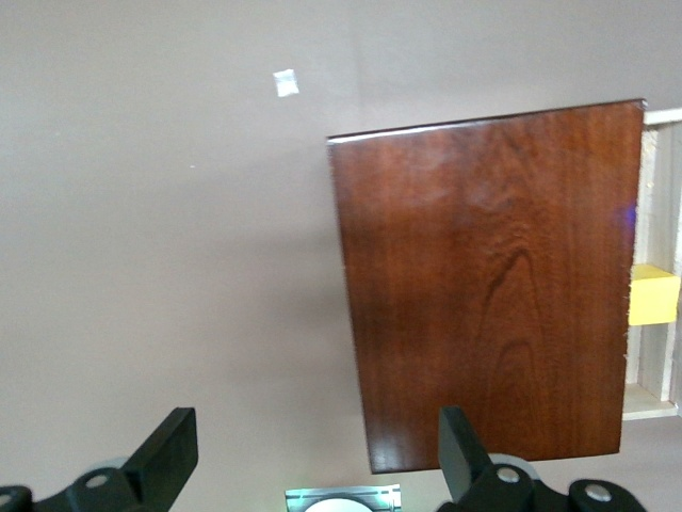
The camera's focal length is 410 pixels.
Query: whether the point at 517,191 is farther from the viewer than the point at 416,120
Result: no
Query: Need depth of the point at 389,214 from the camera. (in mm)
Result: roughly 354 mm
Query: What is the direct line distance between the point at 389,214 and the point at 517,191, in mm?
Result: roughly 109 mm
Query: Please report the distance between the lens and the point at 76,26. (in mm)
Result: roughly 508 mm
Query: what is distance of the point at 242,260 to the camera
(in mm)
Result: roughly 587 mm
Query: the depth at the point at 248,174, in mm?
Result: roughly 553 mm
